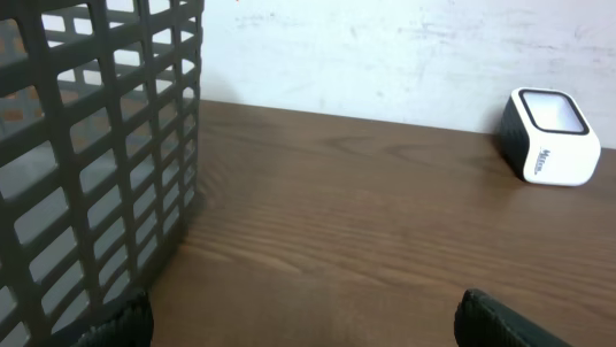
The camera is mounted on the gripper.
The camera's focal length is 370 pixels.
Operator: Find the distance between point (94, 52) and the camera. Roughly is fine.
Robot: approximately 16 cm
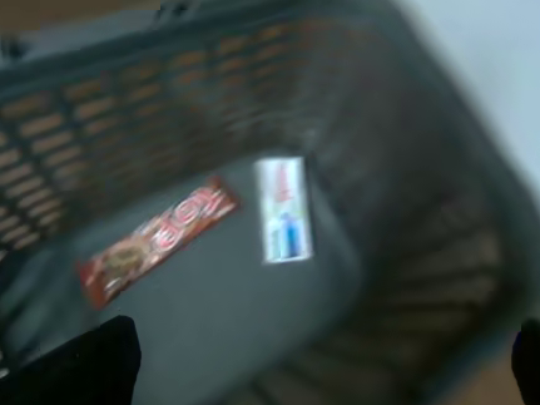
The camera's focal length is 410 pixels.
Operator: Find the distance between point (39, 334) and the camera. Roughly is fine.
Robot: approximately 43 cm
